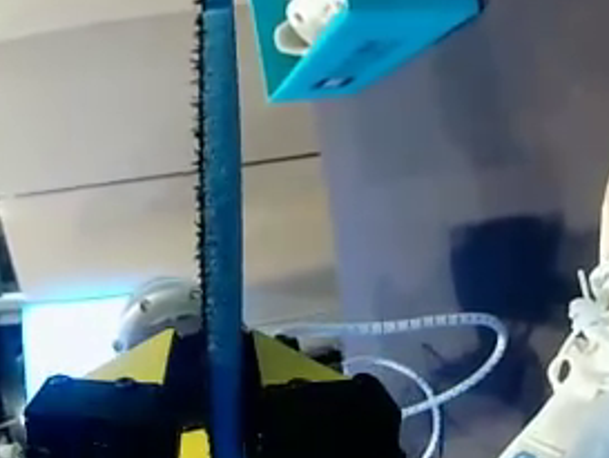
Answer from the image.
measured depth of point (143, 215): 1.927 m.
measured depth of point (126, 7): 1.583 m.
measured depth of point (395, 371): 0.743 m.
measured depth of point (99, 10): 1.554 m.
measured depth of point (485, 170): 0.446 m.
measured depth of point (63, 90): 1.641 m.
